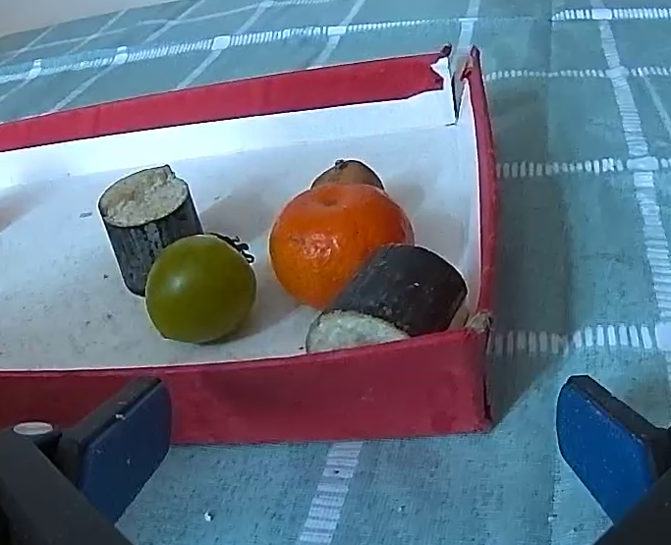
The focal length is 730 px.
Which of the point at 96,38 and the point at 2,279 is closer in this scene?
the point at 2,279

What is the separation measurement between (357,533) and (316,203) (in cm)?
10.3

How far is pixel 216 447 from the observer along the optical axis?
0.650ft

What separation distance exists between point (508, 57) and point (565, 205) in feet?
0.541

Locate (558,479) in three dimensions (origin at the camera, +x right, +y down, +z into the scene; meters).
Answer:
(0.053, 0.051, 0.167)

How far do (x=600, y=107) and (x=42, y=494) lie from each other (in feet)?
1.022

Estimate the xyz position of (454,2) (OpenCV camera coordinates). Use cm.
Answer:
(8.7, -19.8, 50.9)

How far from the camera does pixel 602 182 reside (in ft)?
0.886

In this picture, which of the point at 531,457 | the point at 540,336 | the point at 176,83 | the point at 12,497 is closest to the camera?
the point at 12,497

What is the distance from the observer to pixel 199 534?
6.82 inches

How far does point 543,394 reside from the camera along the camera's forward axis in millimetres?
190

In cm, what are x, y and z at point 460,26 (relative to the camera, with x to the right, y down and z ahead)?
(8.2, -16.1, 45.9)

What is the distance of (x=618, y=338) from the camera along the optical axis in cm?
20.0

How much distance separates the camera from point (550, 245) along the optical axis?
243 millimetres

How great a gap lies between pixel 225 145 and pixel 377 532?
0.222 metres

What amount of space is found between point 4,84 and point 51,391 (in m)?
0.467

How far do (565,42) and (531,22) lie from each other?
5.0 cm

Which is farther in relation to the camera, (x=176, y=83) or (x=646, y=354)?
(x=176, y=83)

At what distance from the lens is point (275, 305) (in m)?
0.242

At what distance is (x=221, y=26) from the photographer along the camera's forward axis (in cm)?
56.8

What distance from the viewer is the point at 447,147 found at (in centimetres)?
30.8

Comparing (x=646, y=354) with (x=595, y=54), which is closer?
(x=646, y=354)

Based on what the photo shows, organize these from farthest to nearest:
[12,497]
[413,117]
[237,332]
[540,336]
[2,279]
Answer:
[413,117], [2,279], [237,332], [540,336], [12,497]
